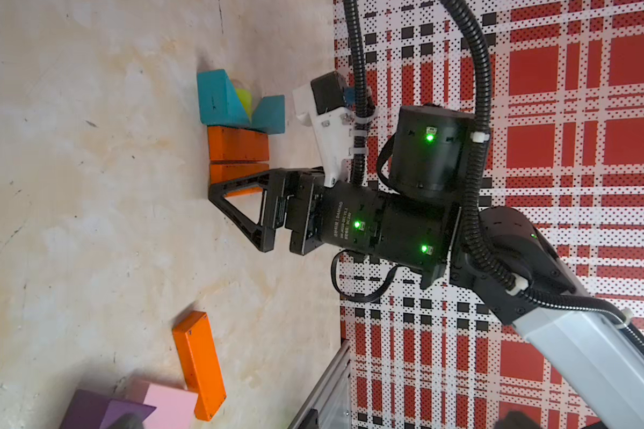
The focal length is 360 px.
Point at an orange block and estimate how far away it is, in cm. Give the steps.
Pixel: (194, 341)
Opposite edges: (187, 316), (213, 416)
Size in the image = √((213 − 187)² + (416 − 316)²) = 103 px
True size ≈ 9.1 cm
Depth = focal length × true size ÷ size in the image = 360 × 9.1 ÷ 103 = 31.8 cm
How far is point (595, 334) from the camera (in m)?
0.272
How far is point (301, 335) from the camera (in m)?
0.537
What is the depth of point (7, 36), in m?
0.180
